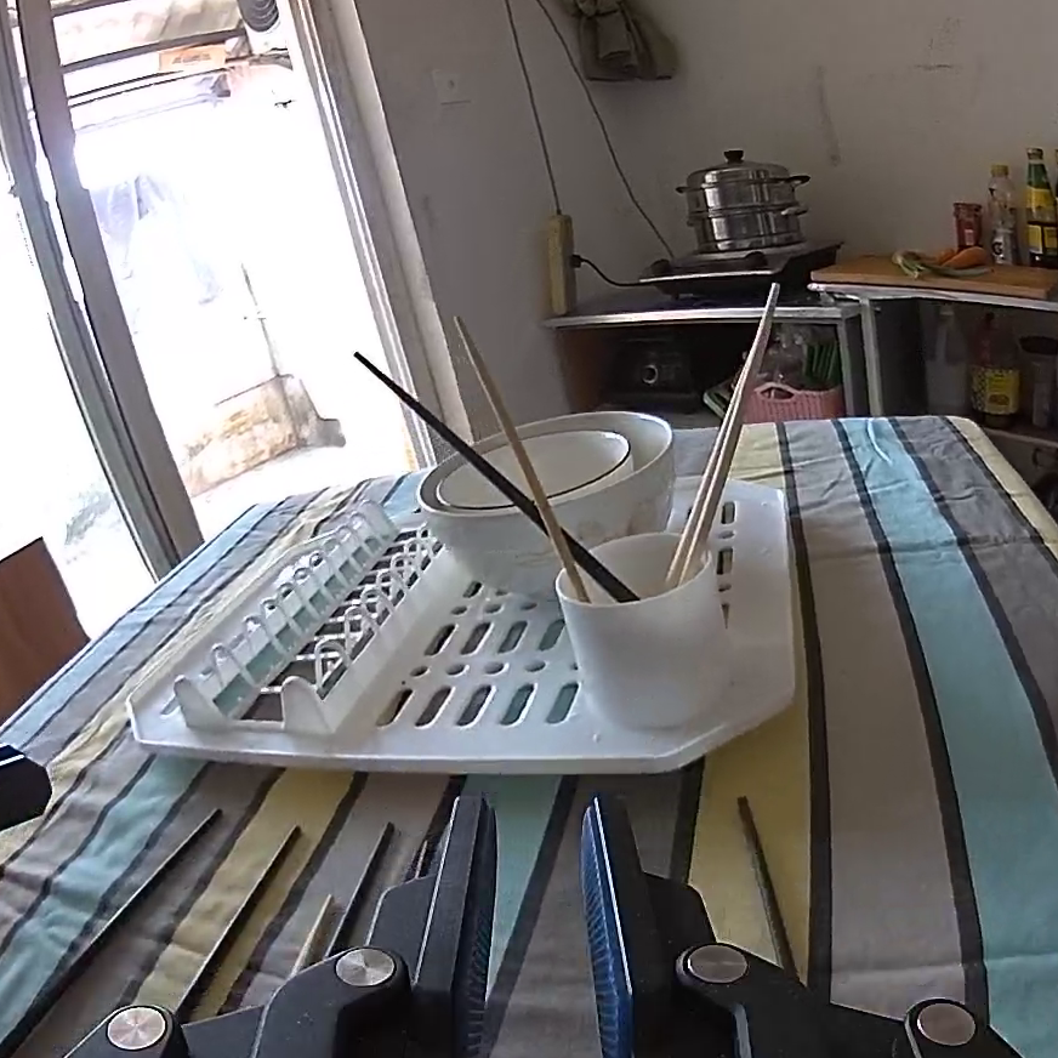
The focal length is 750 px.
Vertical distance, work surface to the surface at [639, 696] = 29 millimetres.
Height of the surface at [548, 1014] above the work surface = 0 millimetres.
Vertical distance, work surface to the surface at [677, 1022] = 140 millimetres.
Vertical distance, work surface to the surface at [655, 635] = 57 millimetres.
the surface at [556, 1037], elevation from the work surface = 0 millimetres.
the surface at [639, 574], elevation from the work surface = 57 millimetres.
